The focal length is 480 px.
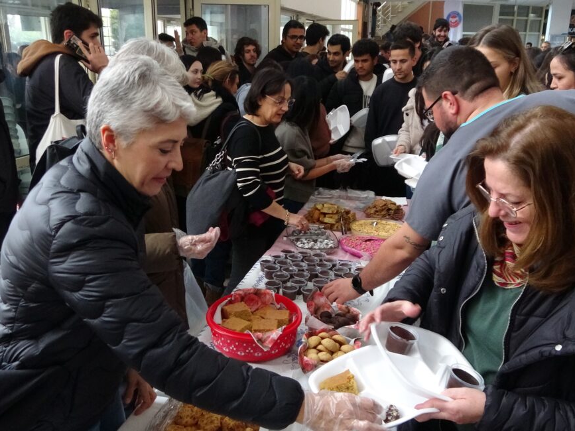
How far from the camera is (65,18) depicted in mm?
2441

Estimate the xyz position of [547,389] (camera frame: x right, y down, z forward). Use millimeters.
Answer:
(550, 369, 1019)

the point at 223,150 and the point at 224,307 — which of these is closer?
the point at 224,307

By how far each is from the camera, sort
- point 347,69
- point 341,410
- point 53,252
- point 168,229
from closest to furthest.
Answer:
point 53,252, point 341,410, point 168,229, point 347,69

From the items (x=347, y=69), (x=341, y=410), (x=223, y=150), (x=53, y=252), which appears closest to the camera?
(x=53, y=252)

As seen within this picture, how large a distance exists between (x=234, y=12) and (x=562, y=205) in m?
6.10

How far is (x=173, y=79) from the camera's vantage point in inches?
39.3

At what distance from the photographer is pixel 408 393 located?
1.12 metres

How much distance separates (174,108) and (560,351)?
0.90 metres

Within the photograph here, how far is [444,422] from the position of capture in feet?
4.37

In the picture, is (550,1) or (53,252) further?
(550,1)

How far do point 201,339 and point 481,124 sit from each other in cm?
110

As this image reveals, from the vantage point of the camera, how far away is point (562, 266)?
972 mm

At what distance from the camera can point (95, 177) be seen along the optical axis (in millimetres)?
960

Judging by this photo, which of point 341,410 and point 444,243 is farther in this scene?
point 444,243

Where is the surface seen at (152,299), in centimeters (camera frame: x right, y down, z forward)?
(-25, 16, 90)

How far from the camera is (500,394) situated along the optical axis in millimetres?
1019

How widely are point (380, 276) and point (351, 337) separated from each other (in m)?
0.26

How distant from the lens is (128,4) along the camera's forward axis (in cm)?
505

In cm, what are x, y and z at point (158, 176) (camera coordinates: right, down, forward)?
(-29, -9, 105)

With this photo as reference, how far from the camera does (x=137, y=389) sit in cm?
141

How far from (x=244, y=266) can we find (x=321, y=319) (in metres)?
1.06

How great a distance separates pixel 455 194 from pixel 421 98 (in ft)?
1.86
